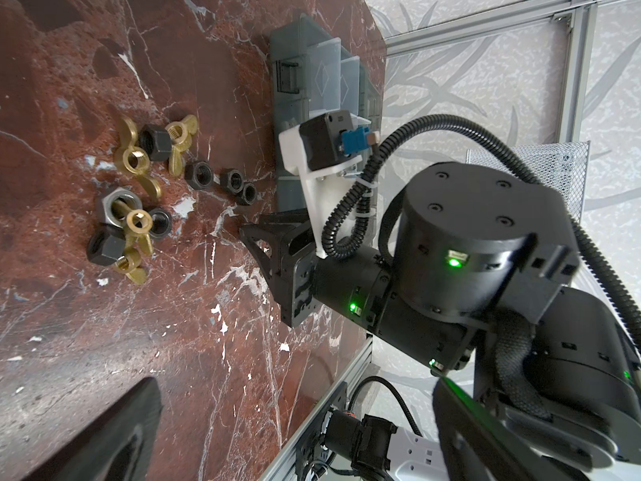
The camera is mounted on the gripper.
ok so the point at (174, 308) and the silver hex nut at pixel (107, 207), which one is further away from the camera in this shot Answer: the point at (174, 308)
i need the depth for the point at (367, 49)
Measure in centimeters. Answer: about 55.2 cm
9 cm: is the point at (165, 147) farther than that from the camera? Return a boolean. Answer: true
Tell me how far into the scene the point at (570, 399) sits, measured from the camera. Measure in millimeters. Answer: about 145 mm
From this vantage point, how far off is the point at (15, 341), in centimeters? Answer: about 13.2 cm
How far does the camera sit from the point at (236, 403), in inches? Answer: about 11.8 in
